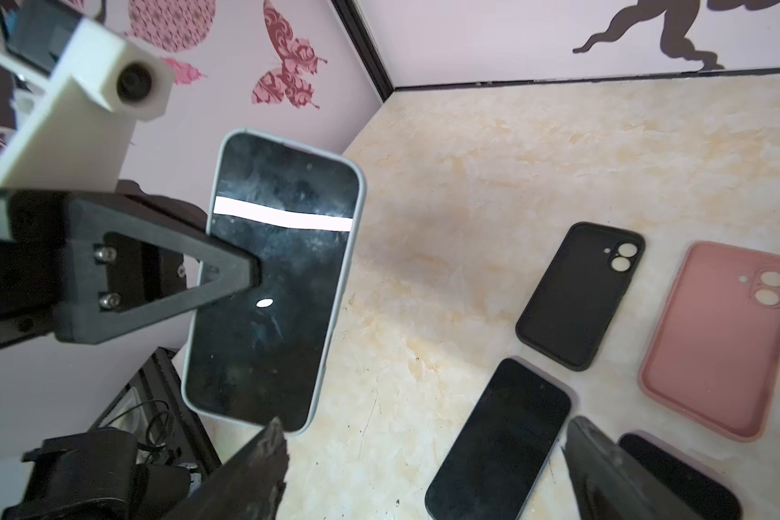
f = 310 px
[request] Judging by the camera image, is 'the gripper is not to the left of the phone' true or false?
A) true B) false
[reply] A
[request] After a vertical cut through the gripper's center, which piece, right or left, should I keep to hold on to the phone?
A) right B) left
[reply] B
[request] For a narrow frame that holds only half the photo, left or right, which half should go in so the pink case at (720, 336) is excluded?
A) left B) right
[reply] A
